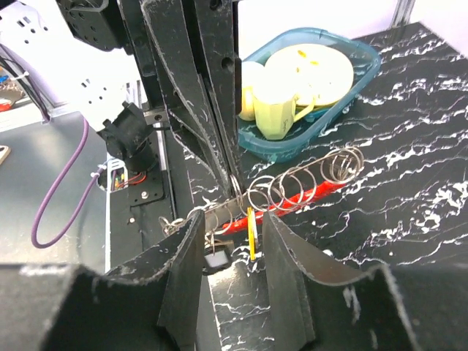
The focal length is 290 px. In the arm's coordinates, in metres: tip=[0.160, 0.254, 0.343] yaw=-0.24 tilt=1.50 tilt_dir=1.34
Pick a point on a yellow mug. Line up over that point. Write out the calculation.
Yellow mug: pixel (275, 91)
Going straight down, the gripper lands at: (264, 324)
Offset right in the image ≈ 0.049 m
Offset up in the image ≈ 0.362 m
Image right, in the arm's axes = (cos(yaw), sin(yaw)) = (cos(-0.24), sin(-0.24)) = (0.971, -0.238)
Image up, in the arm's axes = (-sin(yaw), cos(yaw)) = (0.238, 0.971)
Move = offset right · image right + offset up · image up = 0.049 · (0.971, -0.238) + 0.362 · (0.238, 0.971) = (0.134, 0.340) m
Goal = tip + move = (0.160, 0.254) + (0.134, 0.340) = (0.294, 0.594) m
Distance to move = √(0.134² + 0.340²) = 0.365 m
Lined up before moving (within 0.02 m)? 0.365 ≥ 0.02, so no
